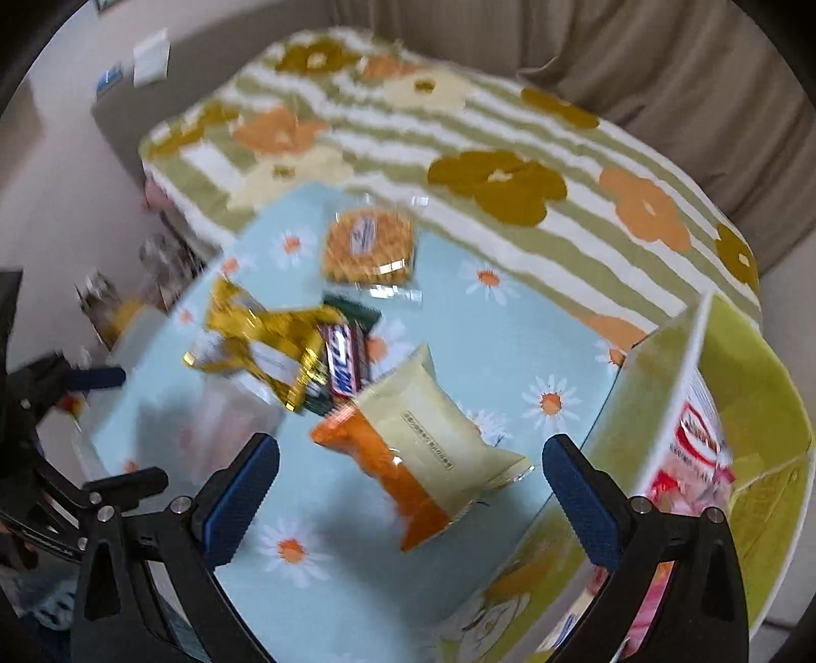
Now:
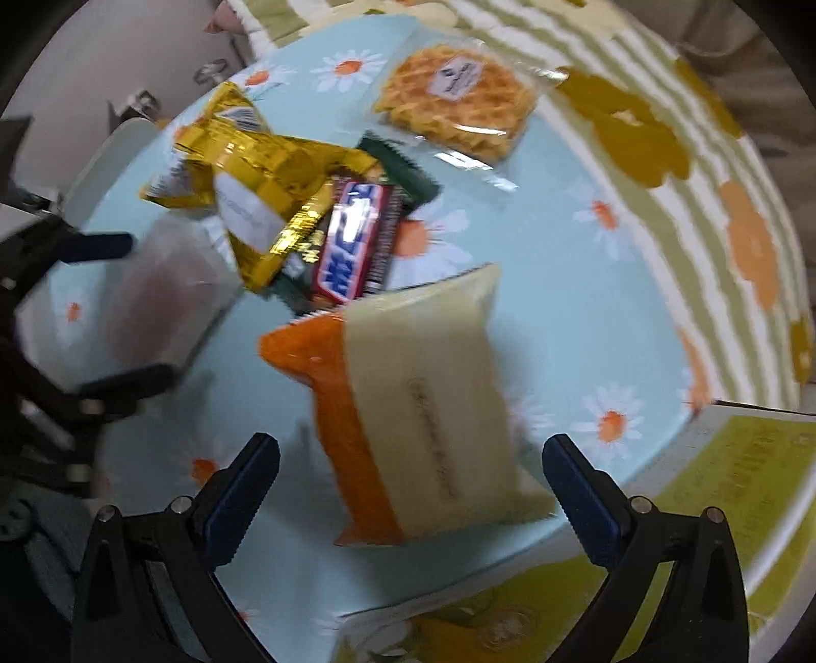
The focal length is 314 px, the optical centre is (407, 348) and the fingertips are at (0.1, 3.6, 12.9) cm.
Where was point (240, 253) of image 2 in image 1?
[279, 389]
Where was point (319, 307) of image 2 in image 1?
[339, 403]
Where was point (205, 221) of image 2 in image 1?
[236, 375]
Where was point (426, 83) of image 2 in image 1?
[348, 248]
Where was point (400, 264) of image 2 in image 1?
[374, 365]
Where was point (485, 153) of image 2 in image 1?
[397, 279]
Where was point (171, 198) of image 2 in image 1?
[212, 364]
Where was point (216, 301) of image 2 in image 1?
[269, 423]
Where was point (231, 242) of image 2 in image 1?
[270, 383]
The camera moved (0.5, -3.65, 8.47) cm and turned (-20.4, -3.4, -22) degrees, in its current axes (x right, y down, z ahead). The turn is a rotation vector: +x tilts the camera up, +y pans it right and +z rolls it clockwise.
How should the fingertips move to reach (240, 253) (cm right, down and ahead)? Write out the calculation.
In image 1: (279, 389)
Lens distortion: too large to triangulate
Estimated depth: about 12.4 cm
Right of the camera: about -7.7 cm
Down from the camera: about -4.3 cm
From the fingertips = (right, down, depth) - fingertips = (-7.7, -4.3, 12.4) - (0.1, 3.6, 12.9) = (-7.8, -7.9, -0.5) cm
Between the fingers? no
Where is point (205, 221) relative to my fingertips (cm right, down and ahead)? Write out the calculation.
In image 1: (236, 375)
Lens distortion: too large to triangulate
Estimated depth: about 13.7 cm
Right of the camera: about -11.2 cm
Down from the camera: about -7.1 cm
From the fingertips = (right, down, depth) - fingertips = (-11.2, -7.1, 13.7) - (0.1, 3.6, 12.9) = (-11.3, -10.7, 0.8) cm
Between the fingers? no
